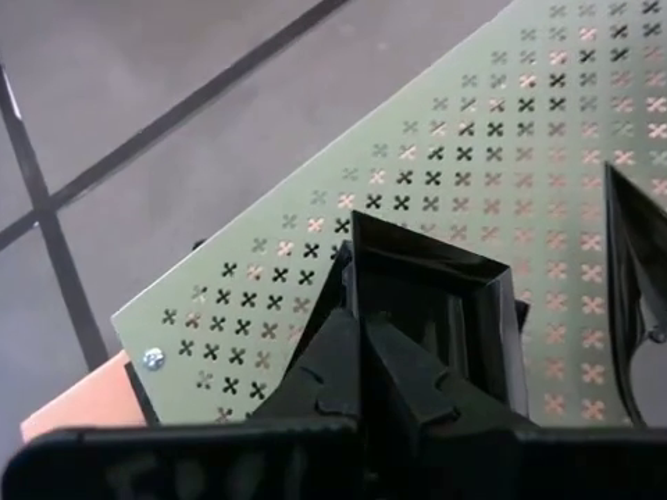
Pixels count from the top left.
Q: How far does the spot at pixel [182, 202] lie from the point of view of this shot in m? Leave out the unit.
A: 1.46
Q: What is the distance between the camera and the spot at pixel [134, 182] in m? Leave out the unit.
A: 1.54
Q: If you measured from the camera, would the spot at pixel [410, 411] or the spot at pixel [99, 303] be closer?
A: spot at pixel [410, 411]
